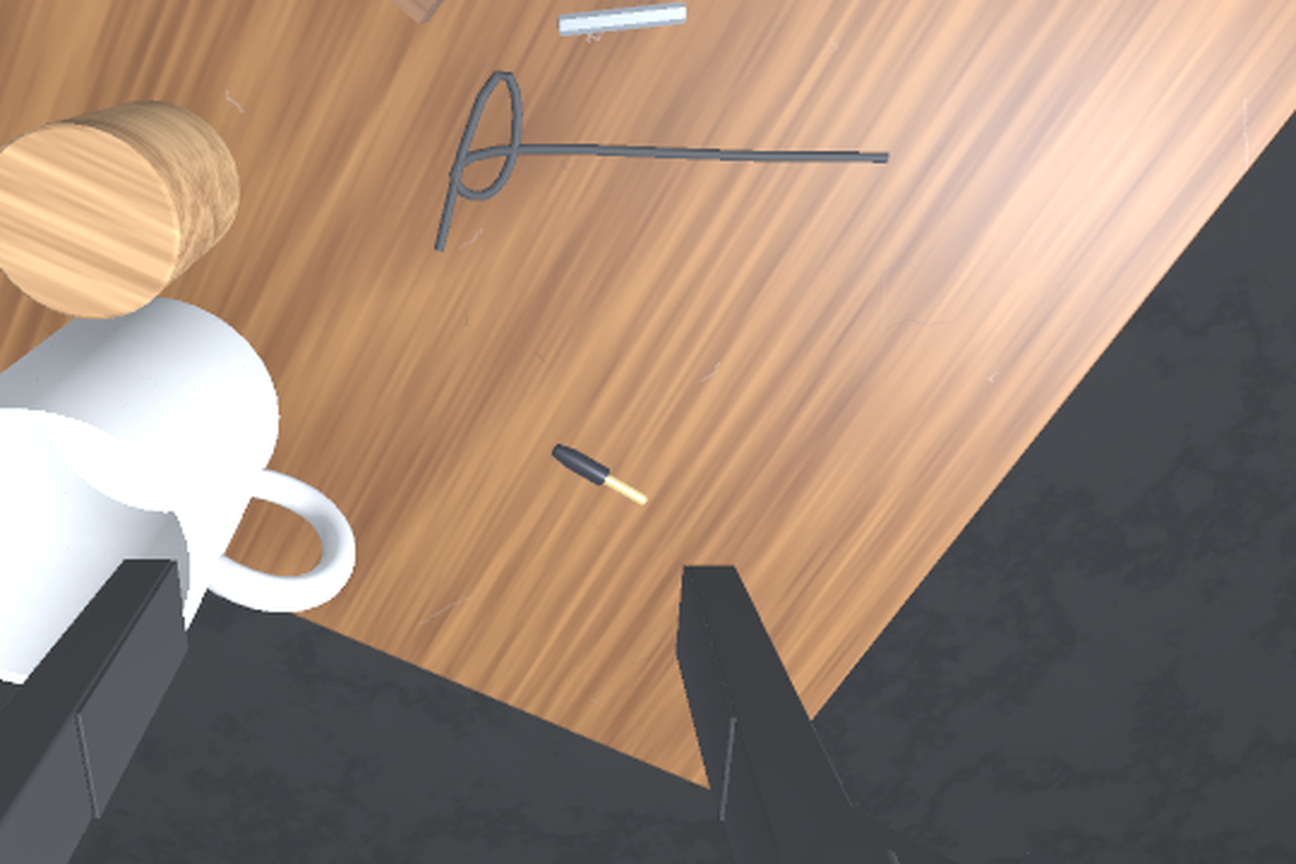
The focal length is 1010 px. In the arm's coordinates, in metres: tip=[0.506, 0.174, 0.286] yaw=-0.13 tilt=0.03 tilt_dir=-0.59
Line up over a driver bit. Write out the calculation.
Driver bit: pixel (622, 18)
Spot straight below the gripper: (466, 248)
Offset right in the image ≈ 0.046 m
Offset up in the image ≈ 0.071 m
Image right, in the arm's axes = (cos(yaw), sin(yaw)) = (cos(-0.13), sin(-0.13)) = (0.992, -0.130)
Image up, in the arm's axes = (-sin(yaw), cos(yaw)) = (0.130, 0.992)
Move = offset right * image right + offset up * image up = 0.046 * (0.992, -0.130) + 0.071 * (0.130, 0.992) = (0.055, 0.064) m
New position = tip + move = (0.506, 0.174) + (0.055, 0.064) = (0.561, 0.238) m
Length of the move = sqrt(0.055^2 + 0.064^2) = 0.084 m
Lined up already (within 0.02 m)? 0.084 >= 0.02, so no
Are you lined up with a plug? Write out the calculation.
Plug: pixel (594, 471)
Spot straight below the gripper: (466, 248)
Offset right in the image ≈ 0.044 m
Offset up in the image ≈ -0.077 m
Image right, in the arm's axes = (cos(yaw), sin(yaw)) = (cos(-0.13), sin(-0.13)) = (0.992, -0.130)
Image up, in the arm's axes = (-sin(yaw), cos(yaw)) = (0.130, 0.992)
Move = offset right * image right + offset up * image up = 0.044 * (0.992, -0.130) + (-0.077) * (0.130, 0.992) = (0.034, -0.082) m
New position = tip + move = (0.506, 0.174) + (0.034, -0.082) = (0.540, 0.092) m
Length of the move = sqrt(0.034^2 + (-0.082)^2) = 0.089 m
Lined up (within 0.02 m)? 0.089 >= 0.02, so no
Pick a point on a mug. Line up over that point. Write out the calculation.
Mug: pixel (73, 507)
Spot straight below the gripper: (466, 248)
Offset right in the image ≈ -0.130 m
Offset up in the image ≈ -0.084 m
Image right, in the arm's axes = (cos(yaw), sin(yaw)) = (cos(-0.13), sin(-0.13)) = (0.992, -0.130)
Image up, in the arm's axes = (-sin(yaw), cos(yaw)) = (0.130, 0.992)
Move = offset right * image right + offset up * image up = -0.130 * (0.992, -0.130) + (-0.084) * (0.130, 0.992) = (-0.140, -0.066) m
New position = tip + move = (0.506, 0.174) + (-0.140, -0.066) = (0.366, 0.108) m
Length of the move = sqrt((-0.140)^2 + (-0.066)^2) = 0.155 m
Lined up already (within 0.02 m)? 0.155 >= 0.02, so no
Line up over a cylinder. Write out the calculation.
Cylinder: pixel (106, 205)
Spot straight below the gripper: (466, 248)
Offset right in the image ≈ -0.087 m
Offset up in the image ≈ 0.025 m
Image right, in the arm's axes = (cos(yaw), sin(yaw)) = (cos(-0.13), sin(-0.13)) = (0.992, -0.130)
Image up, in the arm's axes = (-sin(yaw), cos(yaw)) = (0.130, 0.992)
Move = offset right * image right + offset up * image up = -0.087 * (0.992, -0.130) + 0.025 * (0.130, 0.992) = (-0.083, 0.036) m
New position = tip + move = (0.506, 0.174) + (-0.083, 0.036) = (0.423, 0.210) m
Length of the move = sqrt((-0.083)^2 + 0.036^2) = 0.090 m
Lined up already (within 0.02 m)? 0.090 >= 0.02, so no
